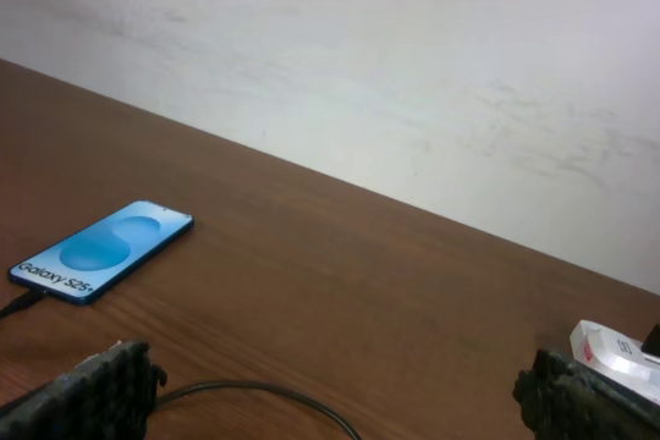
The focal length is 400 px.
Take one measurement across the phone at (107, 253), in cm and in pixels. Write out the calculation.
True size: about 15.5 cm
Endpoints: (42, 289), (184, 213)
Size in pixels = sqrt((184 - 42)^2 + (289 - 213)^2) = 161 px
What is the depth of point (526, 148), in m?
0.551
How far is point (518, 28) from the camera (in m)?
0.501
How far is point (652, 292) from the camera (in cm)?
56.8
